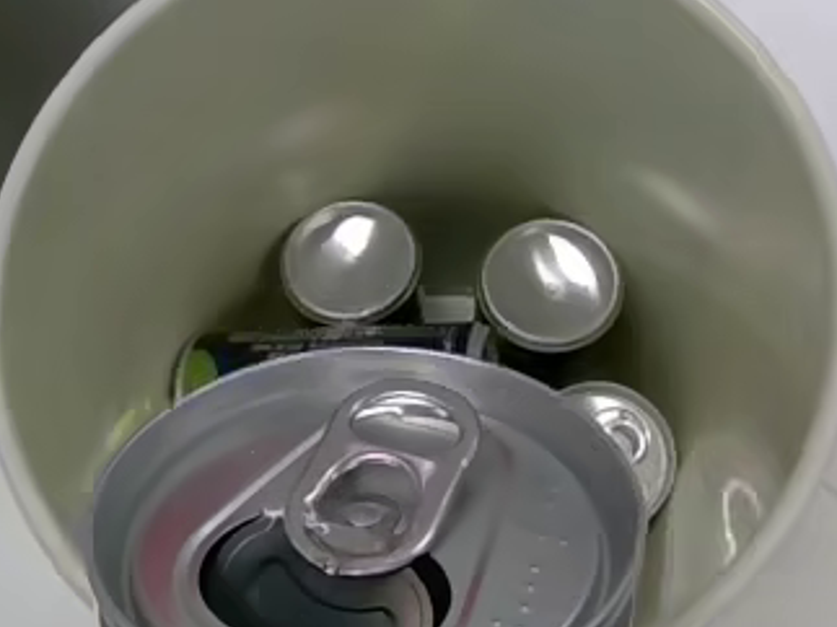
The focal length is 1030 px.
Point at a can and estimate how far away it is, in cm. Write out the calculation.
Pixel: (338, 262)
Edge pixels: (281, 261), (418, 261)
Size in the image = 418 - 281 = 137 px
True size ≈ 5.0 cm
Depth = focal length · true size / size in the image = 1030 · 5.0 / 137 = 37.6 cm
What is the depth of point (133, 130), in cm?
29.1
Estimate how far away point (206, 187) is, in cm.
33.4
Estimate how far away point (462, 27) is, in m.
0.303
